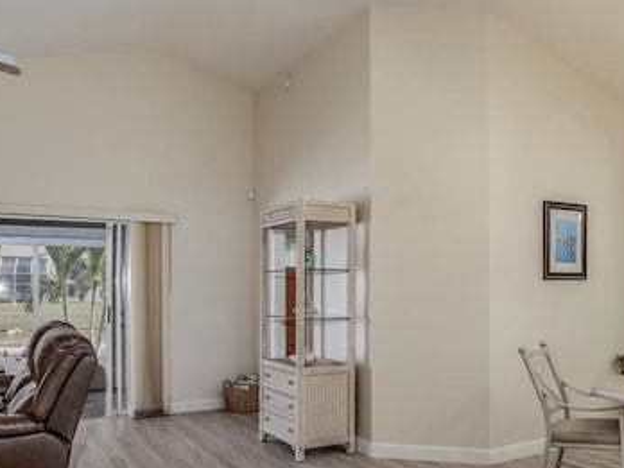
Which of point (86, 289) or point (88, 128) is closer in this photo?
point (88, 128)

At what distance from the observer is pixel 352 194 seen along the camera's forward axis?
15.4 feet

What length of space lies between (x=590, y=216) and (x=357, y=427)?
263 centimetres

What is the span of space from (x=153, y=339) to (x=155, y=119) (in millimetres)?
2300

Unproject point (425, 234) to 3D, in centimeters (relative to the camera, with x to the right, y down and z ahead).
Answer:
(87, 0, 433)

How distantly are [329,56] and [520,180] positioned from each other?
6.56ft

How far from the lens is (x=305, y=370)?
170 inches

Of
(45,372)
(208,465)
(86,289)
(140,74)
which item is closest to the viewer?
(45,372)

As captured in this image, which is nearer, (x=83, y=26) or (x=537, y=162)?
(x=537, y=162)

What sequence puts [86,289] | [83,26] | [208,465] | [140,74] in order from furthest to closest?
[86,289] > [140,74] > [83,26] > [208,465]

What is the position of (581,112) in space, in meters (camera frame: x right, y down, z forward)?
(2.29, -1.03, 4.83)

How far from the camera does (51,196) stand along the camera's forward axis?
231 inches

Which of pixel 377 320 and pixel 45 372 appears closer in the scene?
pixel 45 372

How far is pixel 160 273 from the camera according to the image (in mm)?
6169

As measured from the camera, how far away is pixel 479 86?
4.31 meters

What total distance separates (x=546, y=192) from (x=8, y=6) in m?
4.35

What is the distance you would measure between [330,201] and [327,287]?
78cm

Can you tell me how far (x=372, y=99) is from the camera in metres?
4.52

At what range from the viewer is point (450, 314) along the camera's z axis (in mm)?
4234

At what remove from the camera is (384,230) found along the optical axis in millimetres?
4408

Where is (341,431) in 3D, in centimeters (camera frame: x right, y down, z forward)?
(23, 153, 438)

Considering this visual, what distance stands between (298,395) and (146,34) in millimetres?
3661

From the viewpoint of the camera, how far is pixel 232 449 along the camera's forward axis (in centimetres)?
466
